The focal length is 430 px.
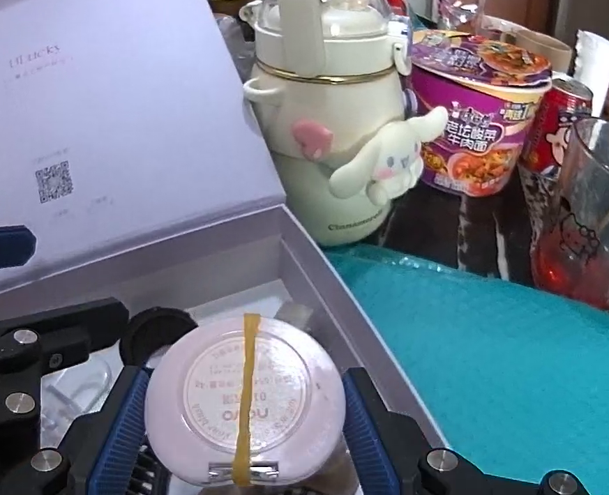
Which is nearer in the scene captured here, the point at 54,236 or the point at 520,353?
the point at 54,236

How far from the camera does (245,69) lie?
9.28 inches

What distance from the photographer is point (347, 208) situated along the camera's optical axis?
24.7 centimetres

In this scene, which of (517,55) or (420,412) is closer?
(420,412)

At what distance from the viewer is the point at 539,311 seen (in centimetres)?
22.3

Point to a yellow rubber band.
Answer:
(247,400)

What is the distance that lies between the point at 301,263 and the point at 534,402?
0.465 feet

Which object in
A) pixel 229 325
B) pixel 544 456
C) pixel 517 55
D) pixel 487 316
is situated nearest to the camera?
pixel 229 325

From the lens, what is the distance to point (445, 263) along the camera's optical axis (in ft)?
0.917

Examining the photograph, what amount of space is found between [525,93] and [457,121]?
0.057 meters

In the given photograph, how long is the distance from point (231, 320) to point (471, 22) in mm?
592

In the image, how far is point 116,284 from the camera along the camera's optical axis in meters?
0.200

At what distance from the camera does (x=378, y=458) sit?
0.271ft

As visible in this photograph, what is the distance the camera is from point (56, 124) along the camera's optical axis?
0.632ft

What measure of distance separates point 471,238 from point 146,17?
0.868 feet

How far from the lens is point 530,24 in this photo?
2920mm

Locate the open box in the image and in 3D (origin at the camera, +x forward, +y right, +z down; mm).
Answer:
(327, 278), at (190, 10, 14)

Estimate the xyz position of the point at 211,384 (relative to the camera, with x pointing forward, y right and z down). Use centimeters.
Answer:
(11.1, -2.5, 3.7)

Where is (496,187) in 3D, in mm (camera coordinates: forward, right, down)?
(331, 161, -50)
